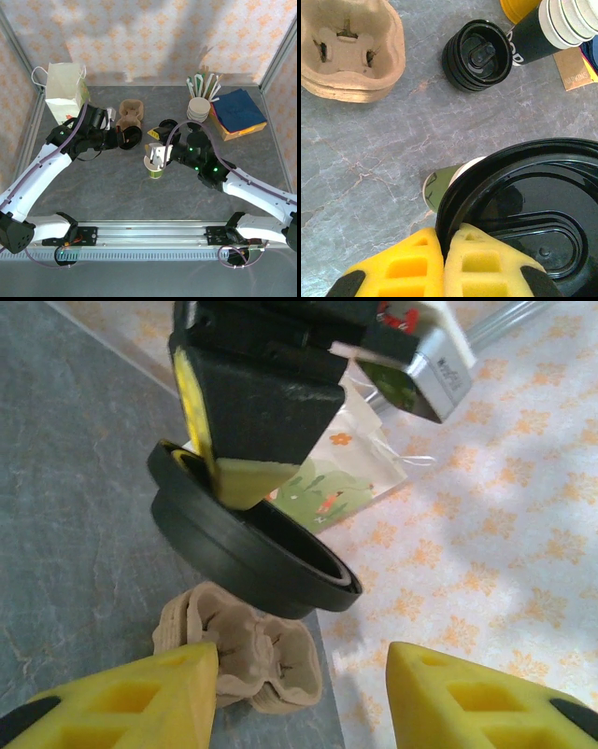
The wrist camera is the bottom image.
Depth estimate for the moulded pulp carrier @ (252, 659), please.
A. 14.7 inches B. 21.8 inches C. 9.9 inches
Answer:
A
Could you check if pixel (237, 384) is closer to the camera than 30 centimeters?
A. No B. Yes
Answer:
B
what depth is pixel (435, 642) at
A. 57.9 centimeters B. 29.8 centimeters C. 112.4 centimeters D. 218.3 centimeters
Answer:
A
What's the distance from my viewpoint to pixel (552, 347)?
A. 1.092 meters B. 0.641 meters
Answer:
B
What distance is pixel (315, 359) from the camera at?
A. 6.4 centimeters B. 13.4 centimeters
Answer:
B
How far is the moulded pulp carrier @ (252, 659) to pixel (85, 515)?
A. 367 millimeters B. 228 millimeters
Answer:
B
